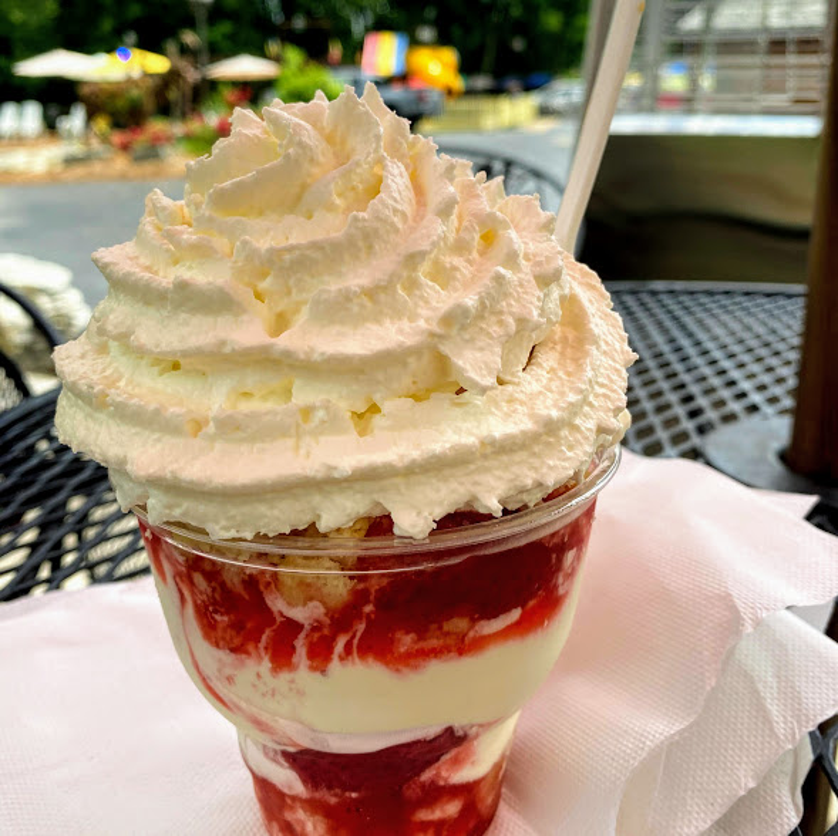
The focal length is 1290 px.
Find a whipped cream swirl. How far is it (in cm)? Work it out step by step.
Pixel: (342, 337)
Edge pixels: (56, 354), (623, 333)
Apparent size = sqrt((623 - 56)^2 + (354 - 333)^2) = 567 px
Physical size: about 11.7 cm
Depth = focal length * physical size / apparent size = 1290 * 11.7 / 567 = 26.6 cm
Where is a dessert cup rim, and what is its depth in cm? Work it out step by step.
Pixel: (391, 543)
Edge pixels: (148, 526), (609, 479)
Apparent size = sqrt((609 - 148)^2 + (526 - 479)^2) = 463 px
Physical size: about 9.5 cm
Depth = focal length * physical size / apparent size = 1290 * 9.5 / 463 = 26.5 cm
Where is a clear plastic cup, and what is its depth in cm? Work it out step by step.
Pixel: (376, 657)
Edge pixels: (205, 691), (572, 614)
Apparent size = sqrt((572 - 205)^2 + (691 - 614)^2) = 375 px
Physical size: about 7.8 cm
Depth = focal length * physical size / apparent size = 1290 * 7.8 / 375 = 26.8 cm
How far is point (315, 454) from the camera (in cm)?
26.3
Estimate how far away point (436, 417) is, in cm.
26.4
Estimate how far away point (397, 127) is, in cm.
27.4
